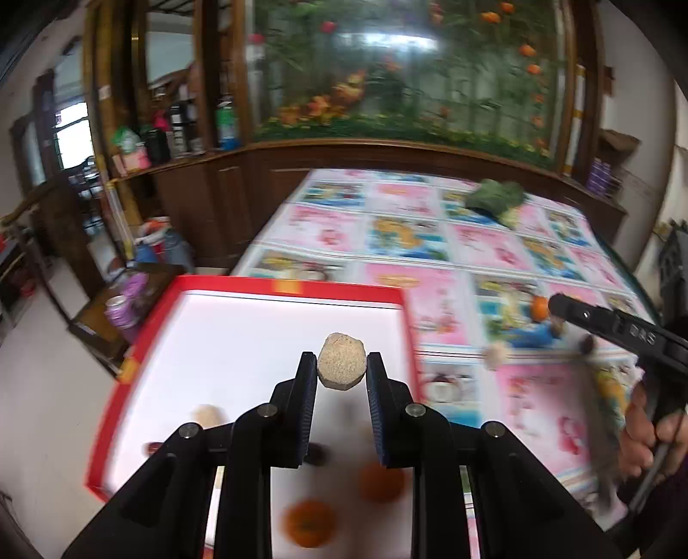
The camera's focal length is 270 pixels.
Is the leafy green vegetable located at x=497, y=200 at a shallower depth than the red tray located at x=275, y=286? Answer in JSON. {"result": false}
Please give distance of the leafy green vegetable located at x=497, y=200 from the spot at pixel x=308, y=181. In cm, please. Answer in JSON. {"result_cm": 41.9}
i need the depth for the spot at pixel x=243, y=231
In cm, please. Answer in JSON. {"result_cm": 150.4}
How far is the spot at pixel x=308, y=181 beyond the spot at pixel x=404, y=307 as seen from the camera in cm? Answer in JSON. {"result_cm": 31.9}
What's farther from the viewpoint: the spot at pixel x=338, y=370 or the spot at pixel x=155, y=229? Answer in JSON. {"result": "spot at pixel x=155, y=229"}
dist the red tray located at x=275, y=286 to the spot at pixel x=234, y=251 in cm? Answer in JSON. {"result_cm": 140.7}
